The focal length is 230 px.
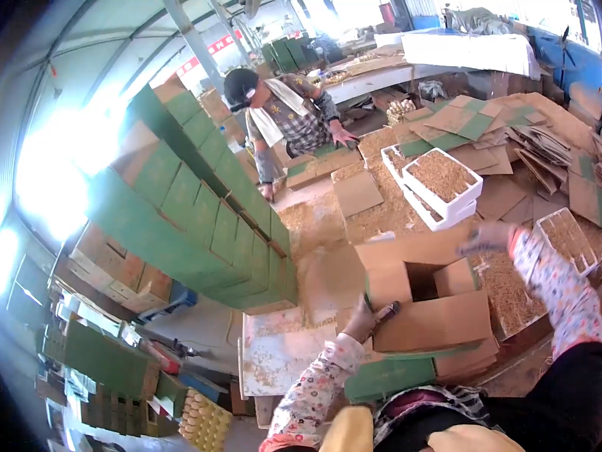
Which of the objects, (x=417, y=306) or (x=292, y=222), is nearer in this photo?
(x=417, y=306)

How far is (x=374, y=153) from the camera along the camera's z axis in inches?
44.40

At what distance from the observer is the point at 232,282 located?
0.689m

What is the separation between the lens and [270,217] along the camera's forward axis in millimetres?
977

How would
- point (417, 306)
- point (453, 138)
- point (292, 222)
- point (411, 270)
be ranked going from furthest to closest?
point (292, 222)
point (453, 138)
point (411, 270)
point (417, 306)

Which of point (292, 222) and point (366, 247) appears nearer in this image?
point (366, 247)

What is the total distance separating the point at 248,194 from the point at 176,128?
38.3cm

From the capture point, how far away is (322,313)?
0.784 metres

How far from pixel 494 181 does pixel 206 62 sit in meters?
1.753

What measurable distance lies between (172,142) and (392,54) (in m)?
3.681

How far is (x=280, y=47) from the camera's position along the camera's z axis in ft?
13.366

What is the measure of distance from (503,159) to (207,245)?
42.83 inches

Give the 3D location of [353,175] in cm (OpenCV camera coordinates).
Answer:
(25.4, -24.8, 108.4)

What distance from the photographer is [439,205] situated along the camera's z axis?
62.7cm

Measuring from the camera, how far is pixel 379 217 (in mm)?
850

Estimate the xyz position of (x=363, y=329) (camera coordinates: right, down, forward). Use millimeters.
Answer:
(114, 198, 396)

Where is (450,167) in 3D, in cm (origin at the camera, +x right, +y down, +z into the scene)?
(49.6, -20.4, 64.2)

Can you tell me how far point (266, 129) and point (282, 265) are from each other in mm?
779

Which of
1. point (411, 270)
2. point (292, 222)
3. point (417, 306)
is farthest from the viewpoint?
point (292, 222)

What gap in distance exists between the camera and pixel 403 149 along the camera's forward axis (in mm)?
894

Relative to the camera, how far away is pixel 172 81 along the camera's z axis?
0.582 meters

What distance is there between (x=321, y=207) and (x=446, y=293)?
0.795 meters
